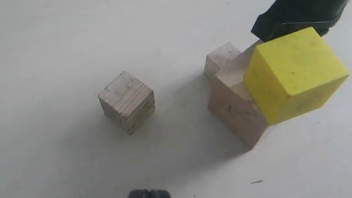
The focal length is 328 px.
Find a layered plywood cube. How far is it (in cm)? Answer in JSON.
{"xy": [127, 102], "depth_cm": 39.6}
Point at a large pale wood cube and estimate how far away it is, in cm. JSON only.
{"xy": [237, 109], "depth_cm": 37.9}
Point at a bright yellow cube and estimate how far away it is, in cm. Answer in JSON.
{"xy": [294, 72], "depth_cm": 28.6}
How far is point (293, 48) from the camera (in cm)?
29.7
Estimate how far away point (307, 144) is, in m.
0.410
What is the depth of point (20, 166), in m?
0.421
